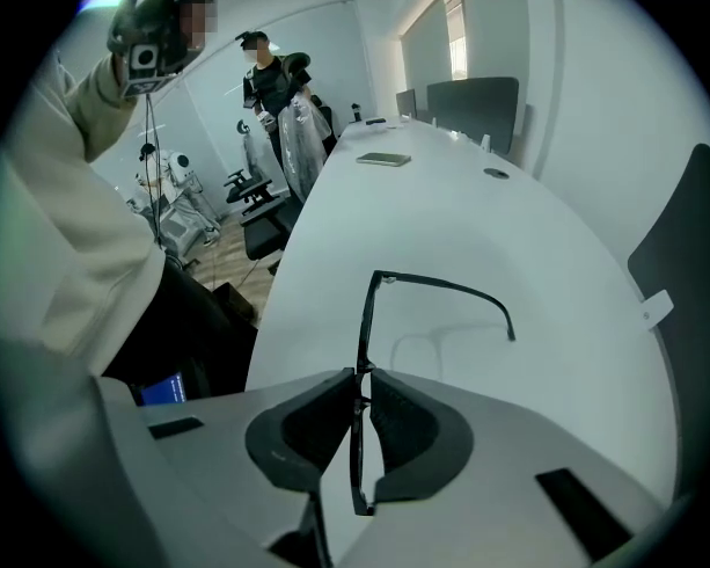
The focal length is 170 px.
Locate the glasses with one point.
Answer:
(365, 322)

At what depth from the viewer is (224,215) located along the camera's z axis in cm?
255.7

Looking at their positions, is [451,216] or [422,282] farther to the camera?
[451,216]

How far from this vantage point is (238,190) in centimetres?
182.0

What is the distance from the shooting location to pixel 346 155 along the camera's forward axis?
57.5 centimetres

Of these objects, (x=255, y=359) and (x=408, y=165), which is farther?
(x=408, y=165)

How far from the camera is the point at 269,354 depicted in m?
0.186

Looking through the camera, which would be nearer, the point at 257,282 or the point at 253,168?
the point at 257,282

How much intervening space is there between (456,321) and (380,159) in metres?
0.502

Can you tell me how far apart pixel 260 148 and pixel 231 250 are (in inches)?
55.23

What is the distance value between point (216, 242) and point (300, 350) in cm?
295.5

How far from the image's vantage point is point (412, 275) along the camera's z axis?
0.204 meters

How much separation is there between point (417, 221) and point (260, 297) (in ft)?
4.640

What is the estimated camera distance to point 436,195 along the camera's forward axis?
296mm

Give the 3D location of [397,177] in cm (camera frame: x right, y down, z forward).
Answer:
(10.0, -25.4, 36.9)

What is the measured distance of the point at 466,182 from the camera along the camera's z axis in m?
0.310

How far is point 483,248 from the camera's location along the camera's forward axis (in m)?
0.203

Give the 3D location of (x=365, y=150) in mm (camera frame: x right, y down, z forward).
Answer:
(36, -519, 576)
